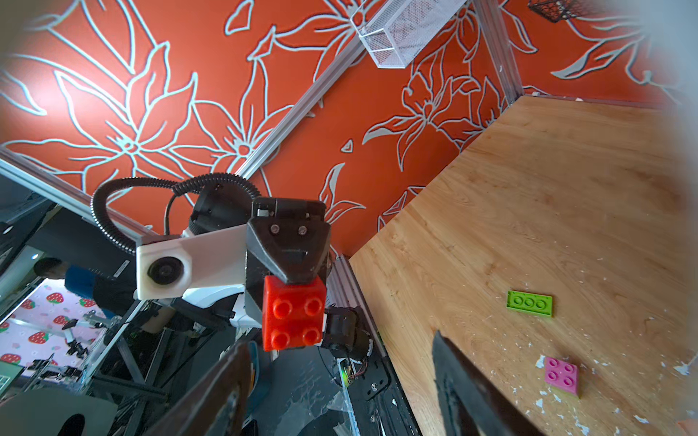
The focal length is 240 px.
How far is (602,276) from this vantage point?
395 mm

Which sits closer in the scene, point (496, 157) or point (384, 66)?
point (384, 66)

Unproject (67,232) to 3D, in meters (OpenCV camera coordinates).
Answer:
(-0.740, 0.052, 0.657)

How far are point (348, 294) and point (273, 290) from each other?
0.651m

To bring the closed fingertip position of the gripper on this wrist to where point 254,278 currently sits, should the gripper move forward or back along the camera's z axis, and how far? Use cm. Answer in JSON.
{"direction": "forward", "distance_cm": 9.4}

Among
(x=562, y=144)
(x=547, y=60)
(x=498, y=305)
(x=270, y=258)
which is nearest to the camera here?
(x=270, y=258)

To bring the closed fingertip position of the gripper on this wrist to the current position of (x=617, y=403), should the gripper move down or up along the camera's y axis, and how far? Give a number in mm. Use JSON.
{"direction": "down", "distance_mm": 181}

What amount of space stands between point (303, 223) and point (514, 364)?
44.2 cm

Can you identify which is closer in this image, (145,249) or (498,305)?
(145,249)

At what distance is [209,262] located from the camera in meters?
0.186

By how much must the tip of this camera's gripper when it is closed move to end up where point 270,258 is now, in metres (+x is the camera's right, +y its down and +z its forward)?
(-0.043, -0.025, 0.050)

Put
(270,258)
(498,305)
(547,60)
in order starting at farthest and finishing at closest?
(547,60)
(498,305)
(270,258)

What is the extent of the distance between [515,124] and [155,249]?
33.55 inches

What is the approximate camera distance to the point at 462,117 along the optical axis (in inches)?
30.80

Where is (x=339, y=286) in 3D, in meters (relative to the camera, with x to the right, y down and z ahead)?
(-0.006, 0.223, 0.786)

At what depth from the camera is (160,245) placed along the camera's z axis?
164mm

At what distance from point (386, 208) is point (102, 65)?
774 mm

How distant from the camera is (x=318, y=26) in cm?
56.7

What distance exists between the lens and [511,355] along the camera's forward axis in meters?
0.413

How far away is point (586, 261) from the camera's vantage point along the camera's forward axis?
418mm

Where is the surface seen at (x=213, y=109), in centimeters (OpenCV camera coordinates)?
(-30.3, -22.6, 57.7)

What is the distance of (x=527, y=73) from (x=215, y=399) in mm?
954

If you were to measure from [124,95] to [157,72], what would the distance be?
84 mm

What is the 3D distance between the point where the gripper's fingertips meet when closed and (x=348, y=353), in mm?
512

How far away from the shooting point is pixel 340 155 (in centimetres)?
72.1

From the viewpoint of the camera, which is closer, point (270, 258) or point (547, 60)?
point (270, 258)

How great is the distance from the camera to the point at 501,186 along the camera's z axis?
0.608 m
